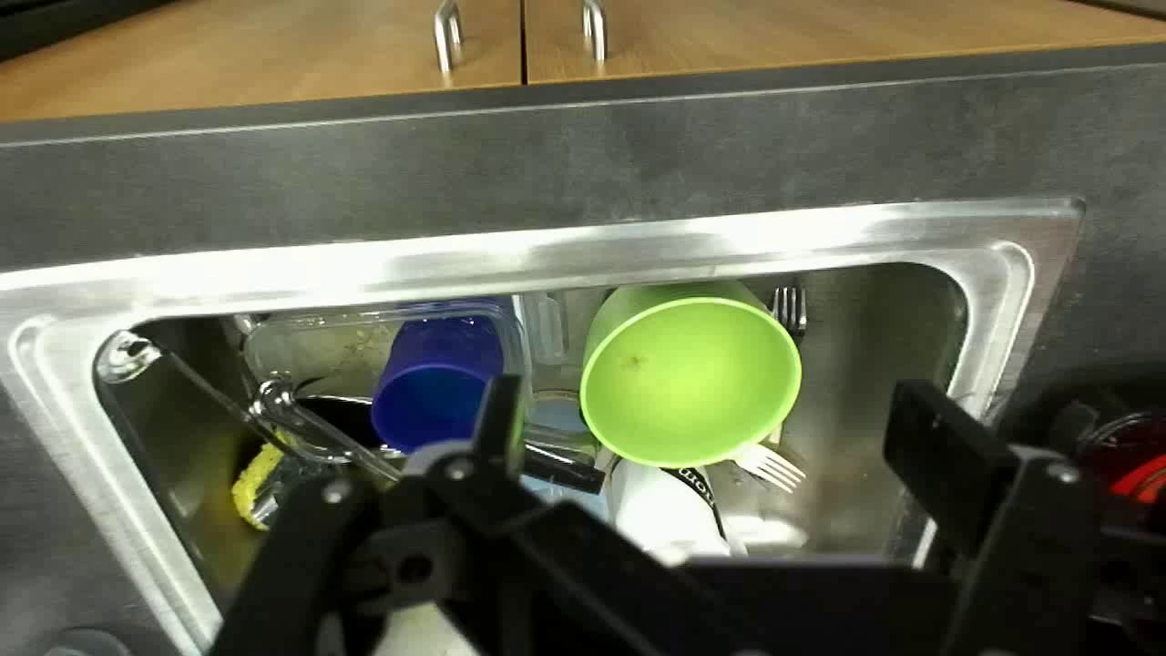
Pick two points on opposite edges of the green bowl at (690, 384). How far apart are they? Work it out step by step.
True size ≈ 14.2 cm
Edges: (581, 381), (800, 369)
Size in pixels = sqrt((800 - 581)^2 + (381 - 369)^2) = 219 px
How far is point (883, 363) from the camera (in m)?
0.456
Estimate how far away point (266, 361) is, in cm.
45.3
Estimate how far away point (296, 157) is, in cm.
29.2
